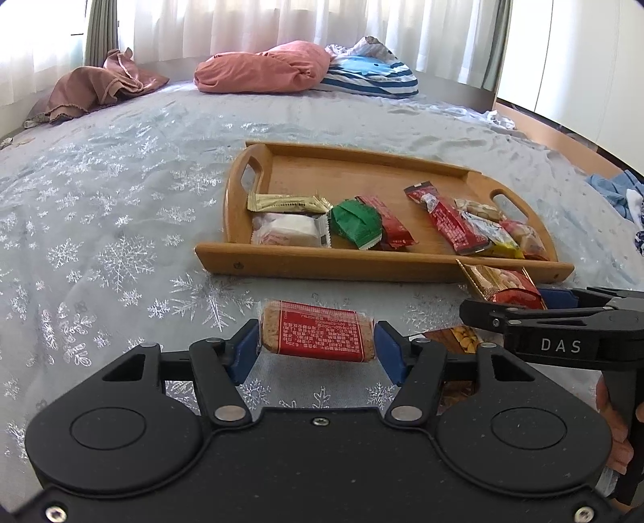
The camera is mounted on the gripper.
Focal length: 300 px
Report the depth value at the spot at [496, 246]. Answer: 25.6 cm
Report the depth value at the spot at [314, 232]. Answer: 23.6 cm
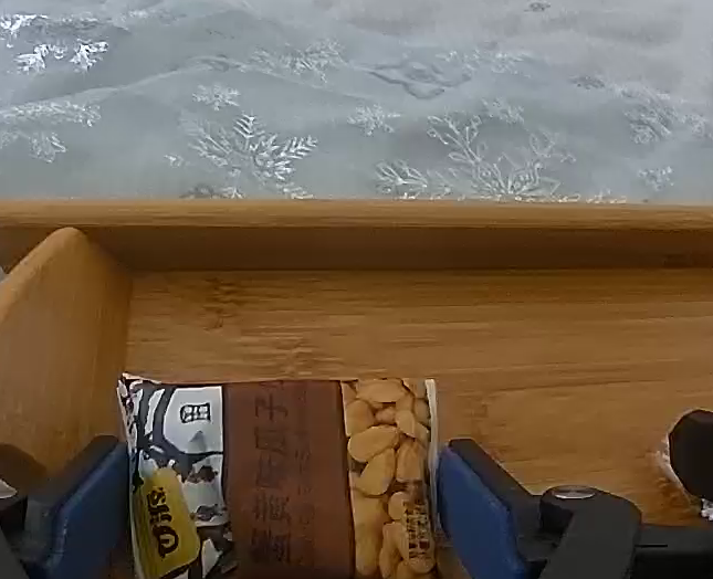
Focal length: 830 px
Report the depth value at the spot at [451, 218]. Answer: 22.3 cm
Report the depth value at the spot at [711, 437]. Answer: 16.1 cm
